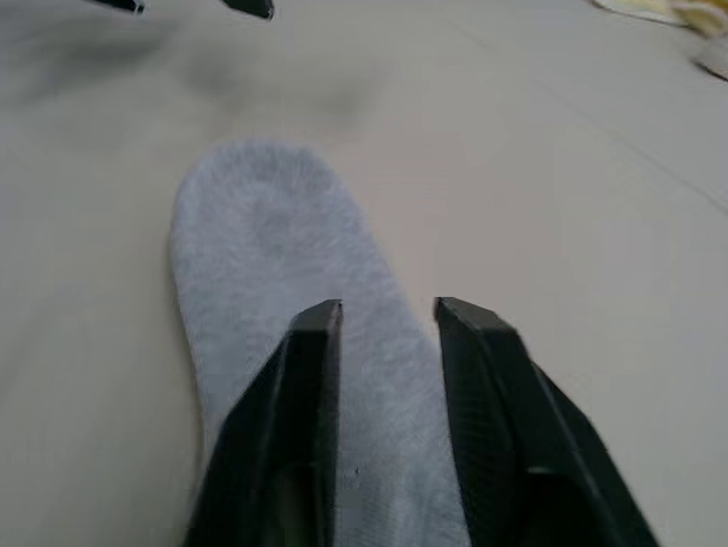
nearer the camera? the spot at (369, 348) or the spot at (237, 219)
Answer:
spot at (369, 348)
What's the distance to the spot at (49, 336) from the camera position? (Unit: centimetres) Digits only.
Answer:
15.3
When you look at this photo, can you tell me which of the two, the spot at (364, 303) or the spot at (644, 156), is positioned farther away from the camera that took it?
Answer:
spot at (644, 156)
What's the distance to the spot at (230, 231) from the camera position? (Unit: centimetres) Digits only.
Answer:
16.6
Find the depth of the spot at (336, 268). (Unit: centimetres) Digits only.
Answer:
15.8
